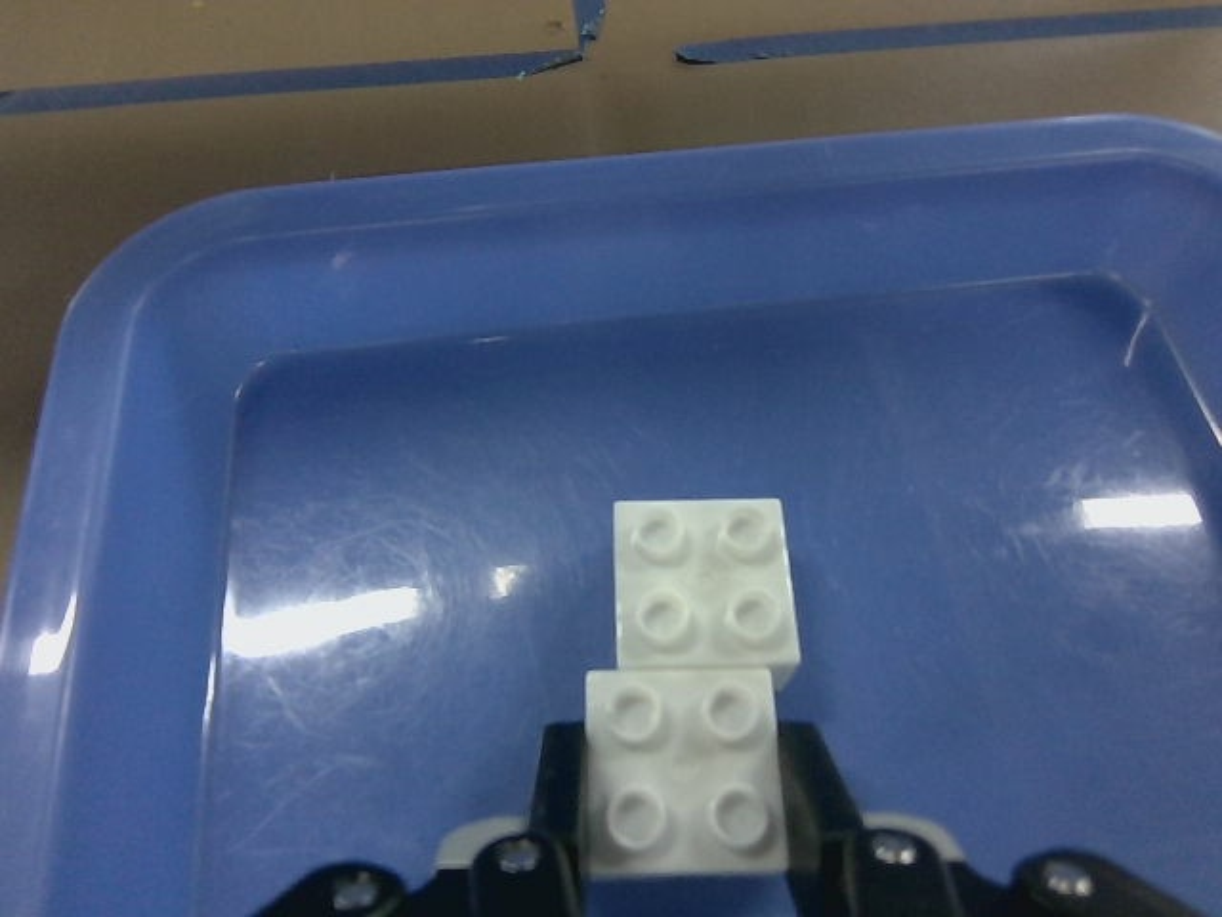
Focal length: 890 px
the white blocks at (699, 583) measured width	3.2 cm
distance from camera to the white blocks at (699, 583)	15.9 cm
